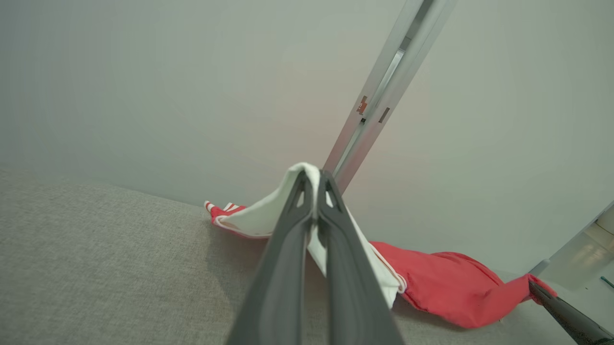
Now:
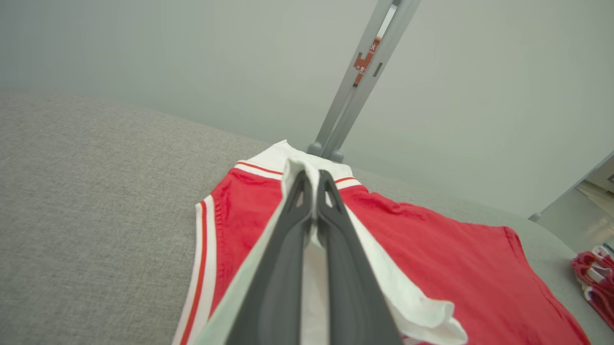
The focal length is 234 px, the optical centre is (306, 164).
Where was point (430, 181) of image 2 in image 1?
[437, 232]
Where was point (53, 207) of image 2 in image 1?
out of view
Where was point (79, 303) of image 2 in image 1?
out of view
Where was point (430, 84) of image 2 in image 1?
[440, 131]
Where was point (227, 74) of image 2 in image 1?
[208, 118]
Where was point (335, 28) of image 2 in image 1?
[337, 70]
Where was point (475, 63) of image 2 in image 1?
[489, 110]
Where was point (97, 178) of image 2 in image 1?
out of view
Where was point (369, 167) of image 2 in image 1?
[371, 220]
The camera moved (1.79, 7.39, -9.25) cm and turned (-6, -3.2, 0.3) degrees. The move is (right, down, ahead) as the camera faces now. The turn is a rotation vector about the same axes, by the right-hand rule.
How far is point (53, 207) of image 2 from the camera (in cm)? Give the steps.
Match in image 1: out of view, so can't triangulate
Estimated depth ≈ 16.0 cm
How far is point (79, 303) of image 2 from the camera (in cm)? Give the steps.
Match in image 1: out of view, so can't triangulate
Estimated depth ≈ 12.5 cm
